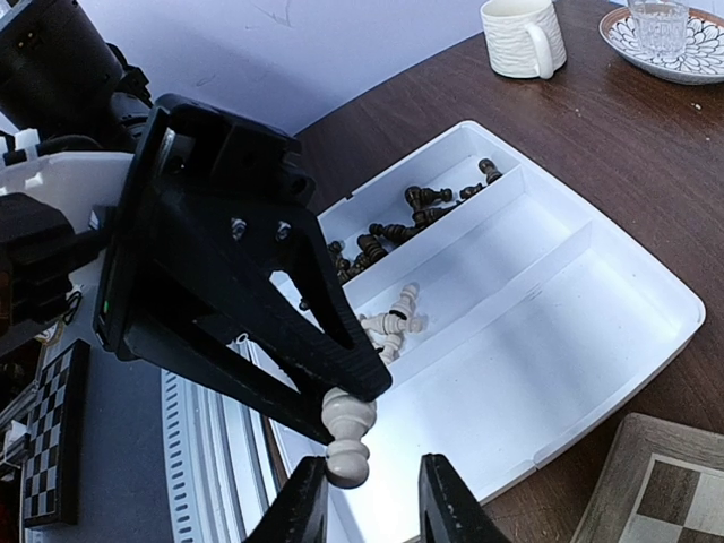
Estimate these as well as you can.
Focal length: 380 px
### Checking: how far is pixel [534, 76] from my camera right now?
From where the picture was taken, pixel [534, 76] is about 39.2 centimeters away.

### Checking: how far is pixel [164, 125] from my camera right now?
From where the picture was taken, pixel [164, 125] is about 10.2 centimeters away.

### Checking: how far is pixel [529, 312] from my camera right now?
From where the picture was taken, pixel [529, 312] is about 25.0 centimeters away.

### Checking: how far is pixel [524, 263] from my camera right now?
From where the picture was taken, pixel [524, 263] is about 27.4 centimeters away.

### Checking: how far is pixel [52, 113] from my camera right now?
From where the picture was taken, pixel [52, 113] is about 11.0 centimeters away.

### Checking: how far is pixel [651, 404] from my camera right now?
From where the picture was taken, pixel [651, 404] is about 18.2 centimeters away.

